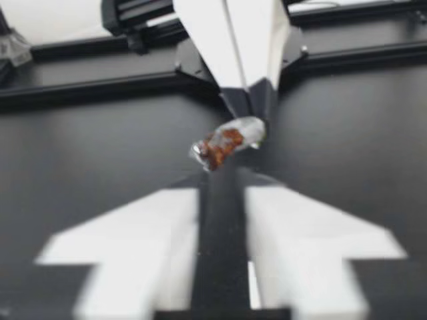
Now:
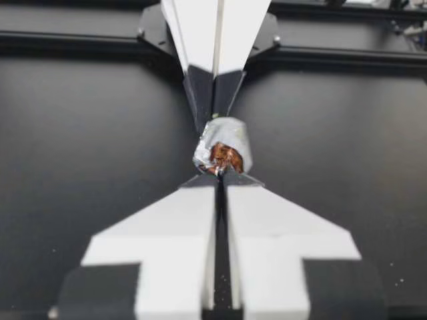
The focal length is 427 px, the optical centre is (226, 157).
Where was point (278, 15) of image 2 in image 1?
[302, 26]
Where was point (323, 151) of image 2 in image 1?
[363, 146]
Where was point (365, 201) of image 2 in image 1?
[411, 186]
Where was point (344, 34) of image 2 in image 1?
[369, 33]
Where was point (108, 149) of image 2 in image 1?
[163, 174]
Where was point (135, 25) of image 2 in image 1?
[172, 60]
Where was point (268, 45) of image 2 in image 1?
[296, 56]
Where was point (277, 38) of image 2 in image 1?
[304, 48]
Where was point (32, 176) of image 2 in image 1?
[101, 206]
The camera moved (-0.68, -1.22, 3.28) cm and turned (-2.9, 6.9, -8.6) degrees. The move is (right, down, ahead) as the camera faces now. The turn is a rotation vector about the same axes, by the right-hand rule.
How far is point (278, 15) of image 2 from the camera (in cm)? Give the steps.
Same point in image 1: (302, 26)
Lens distortion: small
Corrected for the turn = (302, 26) rotated by (2.9, -6.9, 8.6) degrees = (271, 14)
Shift in x = 271 - 278 = -7 px, too small to triangulate
Depth ~ 70.6 cm
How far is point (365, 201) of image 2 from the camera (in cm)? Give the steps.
Same point in image 1: (411, 186)
Lens distortion: small
Corrected for the turn = (411, 186) rotated by (2.9, -6.9, 8.6) degrees = (348, 186)
Shift in x = 348 - 365 = -17 px
Pixels from centre = 348 - 226 = 122 px
Depth = (focal length * move right - pixels from centre * move ahead) / shift = (427 * (-0.68) - 122 * 3.28) / (-17) = (-290.36 - 400.16) / (-17) = -690.52 / (-17) = 40.6 cm
